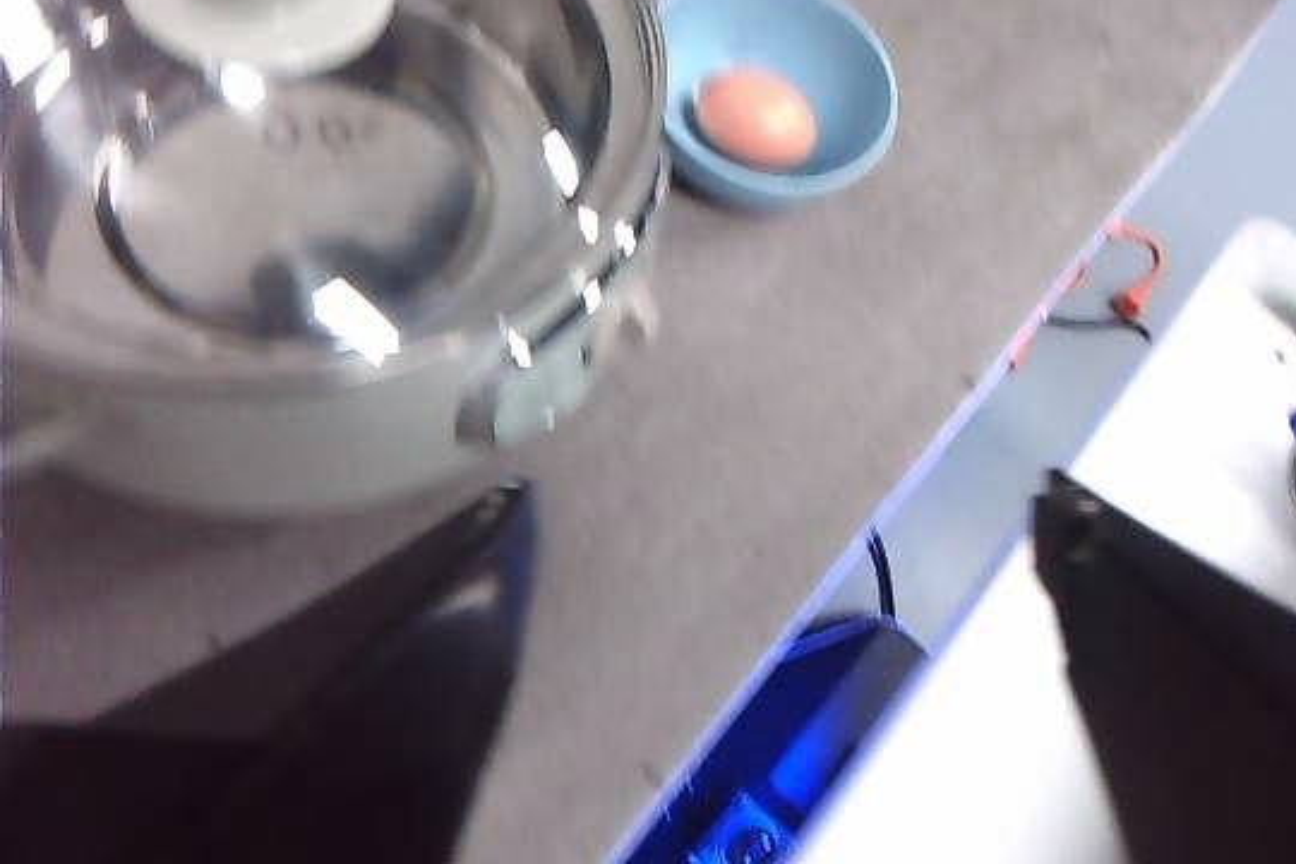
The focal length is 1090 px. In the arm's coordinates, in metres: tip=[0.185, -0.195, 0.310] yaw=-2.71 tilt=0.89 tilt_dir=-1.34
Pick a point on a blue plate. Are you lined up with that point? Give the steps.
Blue plate: at (855, 70)
Going straight down, the gripper lands at: (578, 769)
Error right in the picture ≈ 0.095 m
Error up in the picture ≈ 0.295 m
Picture right, in the arm's axes = (cos(yaw), sin(yaw)) = (cos(-2.71), sin(-2.71)) = (-0.908, -0.418)
Picture up, in the arm's axes = (-sin(yaw), cos(yaw)) = (0.418, -0.908)
Move = error right × picture right + error up × picture up = 0.095 × (-0.908, -0.418) + 0.295 × (0.418, -0.908) = (0.037, -0.308) m
Goal = tip + move = (0.185, -0.195) + (0.037, -0.308) = (0.222, -0.503) m
Distance to move = √(0.037² + (-0.308)²) = 0.310 m
Lined up (within 0.02 m)? 0.310 ≥ 0.02, so no
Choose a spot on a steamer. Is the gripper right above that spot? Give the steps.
Steamer: at (291, 409)
Going straight down, the gripper lands at: (578, 769)
Error right in the picture ≈ -0.094 m
Error up in the picture ≈ 0.075 m
Picture right, in the arm's axes = (cos(yaw), sin(yaw)) = (cos(-2.71), sin(-2.71)) = (-0.908, -0.418)
Picture up, in the arm's axes = (-sin(yaw), cos(yaw)) = (0.418, -0.908)
Move = error right × picture right + error up × picture up = -0.094 × (-0.908, -0.418) + 0.075 × (0.418, -0.908) = (0.117, -0.029) m
Goal = tip + move = (0.185, -0.195) + (0.117, -0.029) = (0.302, -0.224) m
Distance to move = √(0.117² + (-0.029)²) = 0.121 m
Lined up (within 0.02 m)? 0.121 ≥ 0.02, so no
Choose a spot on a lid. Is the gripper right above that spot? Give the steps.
Lid: at (315, 118)
Going straight down, the gripper lands at: (578, 769)
Error right in the picture ≈ -0.126 m
Error up in the picture ≈ 0.224 m
Picture right, in the arm's axes = (cos(yaw), sin(yaw)) = (cos(-2.71), sin(-2.71)) = (-0.908, -0.418)
Picture up, in the arm's axes = (-sin(yaw), cos(yaw)) = (0.418, -0.908)
Move = error right × picture right + error up × picture up = -0.126 × (-0.908, -0.418) + 0.224 × (0.418, -0.908) = (0.208, -0.151) m
Goal = tip + move = (0.185, -0.195) + (0.208, -0.151) = (0.393, -0.346) m
Distance to move = √(0.208² + (-0.151)²) = 0.257 m
Lined up (within 0.02 m)? 0.257 ≥ 0.02, so no
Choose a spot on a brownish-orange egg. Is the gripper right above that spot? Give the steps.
Brownish-orange egg: at (752, 114)
Going straight down, the gripper lands at: (578, 769)
Error right in the picture ≈ 0.048 m
Error up in the picture ≈ 0.267 m
Picture right, in the arm's axes = (cos(yaw), sin(yaw)) = (cos(-2.71), sin(-2.71)) = (-0.908, -0.418)
Picture up, in the arm's axes = (-sin(yaw), cos(yaw)) = (0.418, -0.908)
Move = error right × picture right + error up × picture up = 0.048 × (-0.908, -0.418) + 0.267 × (0.418, -0.908) = (0.068, -0.263) m
Goal = tip + move = (0.185, -0.195) + (0.068, -0.263) = (0.253, -0.458) m
Distance to move = √(0.068² + (-0.263)²) = 0.272 m
Lined up (within 0.02 m)? 0.272 ≥ 0.02, so no
